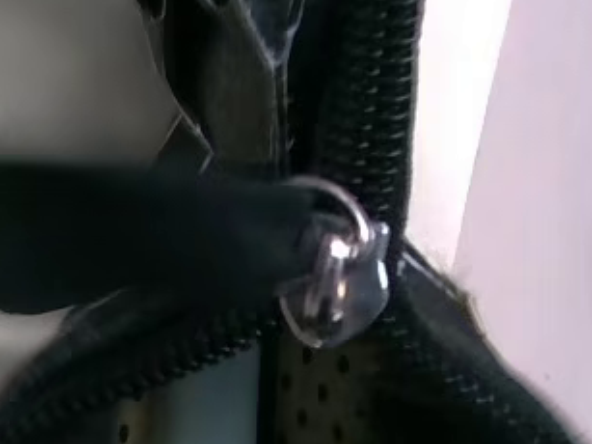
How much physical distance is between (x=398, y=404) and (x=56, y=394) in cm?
3.2

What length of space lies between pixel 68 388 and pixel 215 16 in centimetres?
3.6

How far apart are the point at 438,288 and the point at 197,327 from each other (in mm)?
22

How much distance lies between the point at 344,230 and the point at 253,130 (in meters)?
0.014

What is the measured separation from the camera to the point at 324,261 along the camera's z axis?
63 millimetres

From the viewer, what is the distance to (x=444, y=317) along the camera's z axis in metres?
0.069

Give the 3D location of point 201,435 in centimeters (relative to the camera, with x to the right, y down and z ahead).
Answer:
(-1.0, 2.4, 8.3)

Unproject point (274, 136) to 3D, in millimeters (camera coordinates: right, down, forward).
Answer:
(-2, -7, 67)

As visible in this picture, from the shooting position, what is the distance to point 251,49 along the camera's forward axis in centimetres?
6.5

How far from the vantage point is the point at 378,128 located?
0.213 ft

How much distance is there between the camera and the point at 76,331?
0.231ft

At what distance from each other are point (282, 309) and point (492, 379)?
0.019 m

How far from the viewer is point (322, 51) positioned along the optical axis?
0.216 feet

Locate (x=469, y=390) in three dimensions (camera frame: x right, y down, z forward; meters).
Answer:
(0.015, 0.014, 0.066)

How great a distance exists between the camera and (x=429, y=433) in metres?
0.070

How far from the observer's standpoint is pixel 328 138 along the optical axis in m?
0.065

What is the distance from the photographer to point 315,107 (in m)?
0.067
